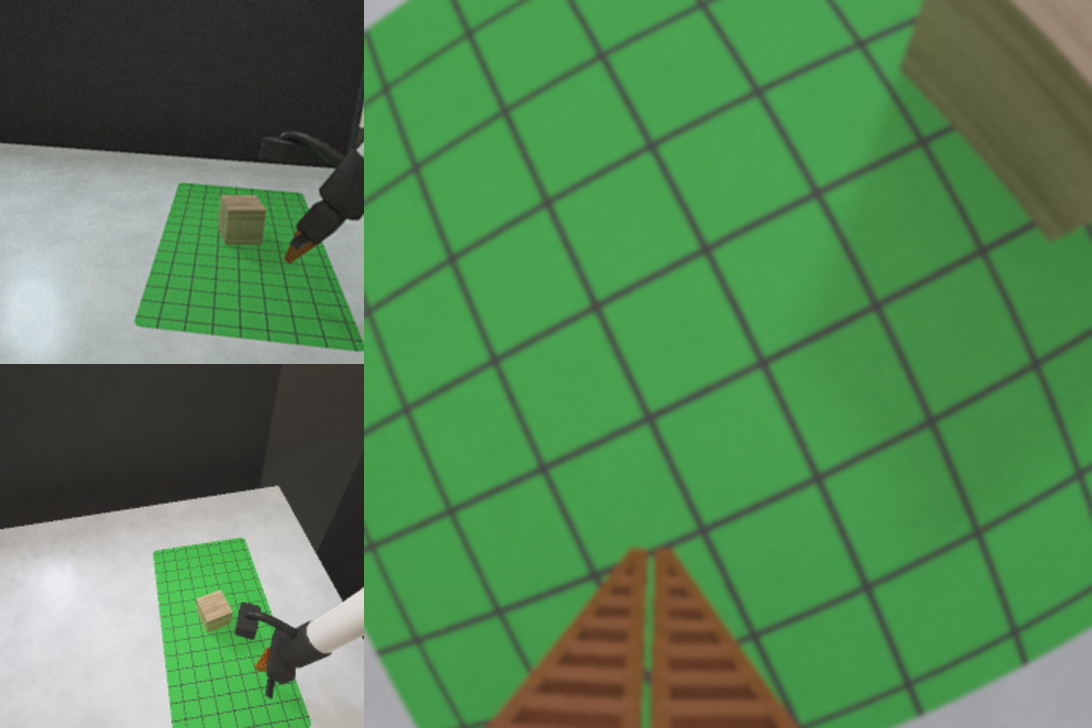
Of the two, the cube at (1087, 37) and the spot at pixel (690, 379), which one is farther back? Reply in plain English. Of the cube at (1087, 37) and the spot at pixel (690, 379), the more remote from the camera is the spot at pixel (690, 379).
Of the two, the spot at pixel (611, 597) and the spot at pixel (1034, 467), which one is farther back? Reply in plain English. Of the spot at pixel (611, 597) and the spot at pixel (1034, 467), the more remote from the camera is the spot at pixel (1034, 467).
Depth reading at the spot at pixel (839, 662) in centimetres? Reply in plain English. Seen from the camera, the spot at pixel (839, 662) lies at a depth of 14.3 cm.
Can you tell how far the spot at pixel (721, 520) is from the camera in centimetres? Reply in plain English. Seen from the camera, the spot at pixel (721, 520) lies at a depth of 14.5 cm.
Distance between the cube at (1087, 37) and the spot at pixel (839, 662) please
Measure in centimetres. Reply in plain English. The estimated distance from the spot at pixel (839, 662) to the cube at (1087, 37) is 13.7 cm.
